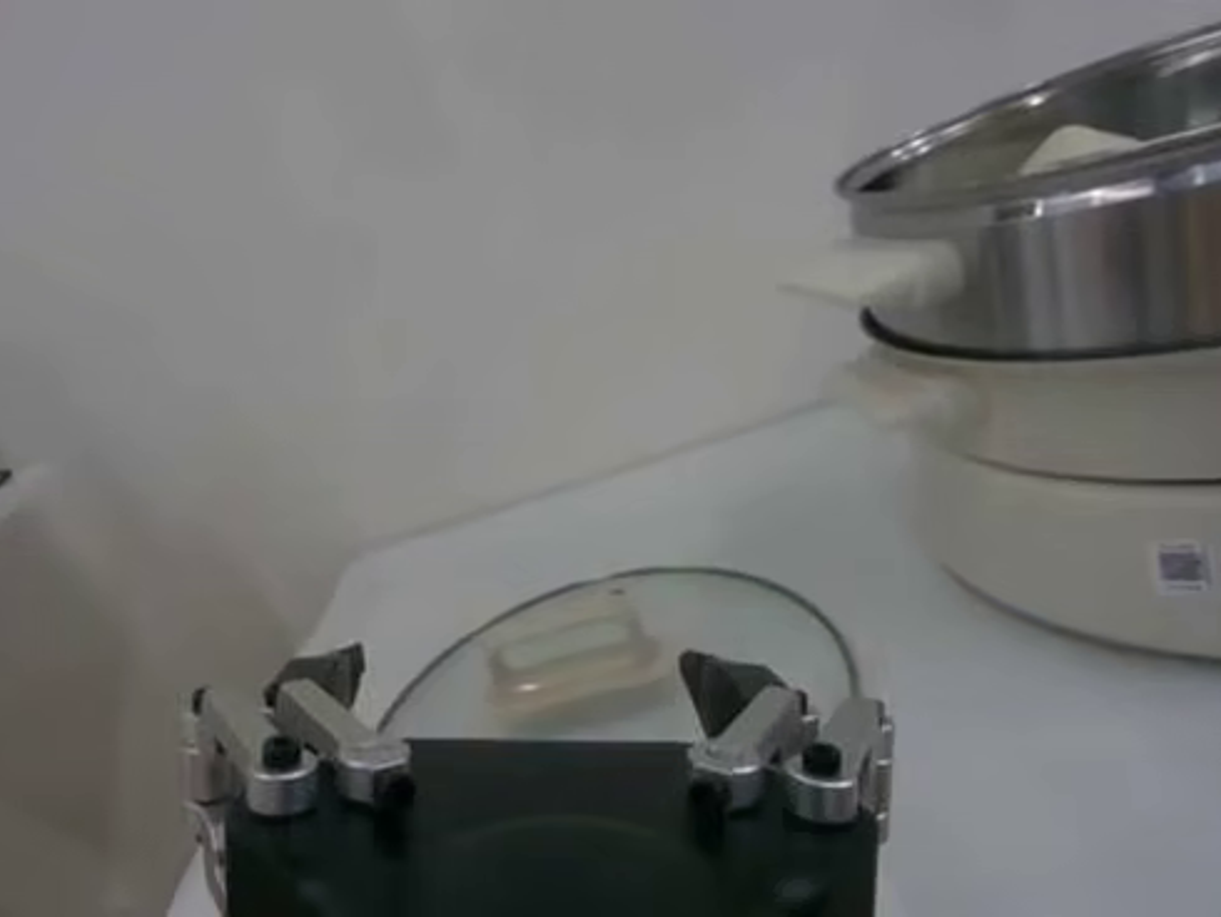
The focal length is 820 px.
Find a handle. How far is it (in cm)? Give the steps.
Pixel: (868, 272)
Edge pixels: (791, 274), (963, 274)
Size in pixels = 963 - 791 = 172 px
True size ≈ 7.6 cm
Distance from the camera = focal length * true size / size in pixels = 820 * 7.6 / 172 = 36.2 cm
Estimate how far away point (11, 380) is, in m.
0.787
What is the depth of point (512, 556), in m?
0.683
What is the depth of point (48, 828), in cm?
100.5
